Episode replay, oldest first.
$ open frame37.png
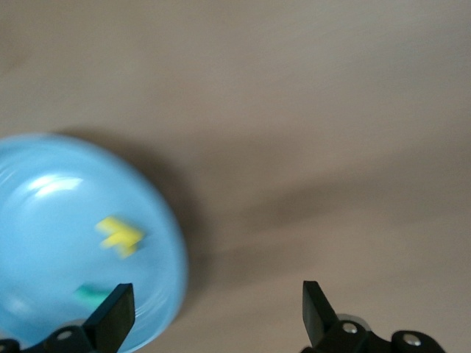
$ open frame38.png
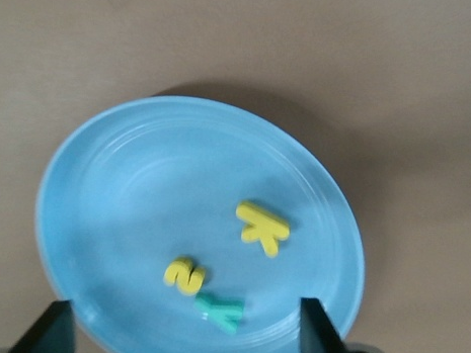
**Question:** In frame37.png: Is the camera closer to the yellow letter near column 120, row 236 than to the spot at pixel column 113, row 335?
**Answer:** no

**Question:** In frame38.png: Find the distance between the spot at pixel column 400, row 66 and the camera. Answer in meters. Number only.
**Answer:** 0.195

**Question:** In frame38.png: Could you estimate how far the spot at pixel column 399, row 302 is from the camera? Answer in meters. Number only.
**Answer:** 0.244

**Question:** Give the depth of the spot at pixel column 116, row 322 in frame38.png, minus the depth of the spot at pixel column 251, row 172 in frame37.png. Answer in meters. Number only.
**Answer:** 0.054

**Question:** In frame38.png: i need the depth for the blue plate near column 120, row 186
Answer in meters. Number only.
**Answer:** 0.241

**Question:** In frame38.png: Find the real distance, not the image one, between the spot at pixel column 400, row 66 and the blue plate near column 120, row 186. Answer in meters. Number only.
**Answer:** 0.171

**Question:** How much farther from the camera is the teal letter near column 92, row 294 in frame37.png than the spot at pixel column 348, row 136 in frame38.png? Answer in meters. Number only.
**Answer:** 0.041

